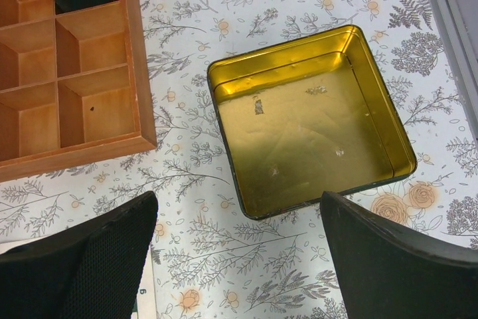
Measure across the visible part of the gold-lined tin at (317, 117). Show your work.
Actual size ≈ 17.9 cm
Edges: (225, 143), (389, 98)
Apparent size = √((389 - 225)² + (143 - 98)²) = 170 px
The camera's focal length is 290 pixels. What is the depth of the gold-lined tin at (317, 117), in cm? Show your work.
Depth = focal length · actual size / apparent size = 290 · 17.9 / 170 = 30.5 cm
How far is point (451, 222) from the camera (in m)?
0.30
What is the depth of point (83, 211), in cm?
33.1
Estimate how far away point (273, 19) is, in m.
0.37
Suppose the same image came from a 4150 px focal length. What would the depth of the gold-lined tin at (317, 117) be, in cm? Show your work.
Depth = focal length · actual size / apparent size = 4150 · 17.9 / 170 = 437.0 cm
